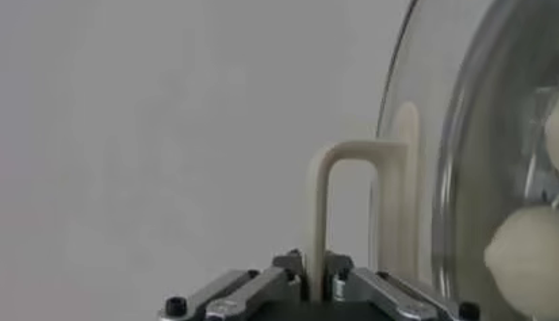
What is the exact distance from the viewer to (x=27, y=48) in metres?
0.56

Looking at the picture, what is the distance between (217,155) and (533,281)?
0.38 meters

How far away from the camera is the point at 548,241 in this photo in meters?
0.28

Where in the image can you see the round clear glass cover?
[427,102]

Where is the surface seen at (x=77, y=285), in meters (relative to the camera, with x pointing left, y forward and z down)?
(0.244, 0.548, 0.151)

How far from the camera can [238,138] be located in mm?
559

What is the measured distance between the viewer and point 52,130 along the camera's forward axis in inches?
21.96

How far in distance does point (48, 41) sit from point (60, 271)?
0.935 ft

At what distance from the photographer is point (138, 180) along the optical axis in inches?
21.88

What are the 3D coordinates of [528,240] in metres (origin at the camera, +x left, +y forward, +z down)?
(-0.164, 0.288, 0.052)

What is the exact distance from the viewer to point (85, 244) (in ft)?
1.81

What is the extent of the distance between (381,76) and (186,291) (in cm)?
35.9

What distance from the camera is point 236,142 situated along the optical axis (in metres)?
0.56

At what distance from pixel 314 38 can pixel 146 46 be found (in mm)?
211

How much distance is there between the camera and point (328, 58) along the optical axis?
56.4 centimetres
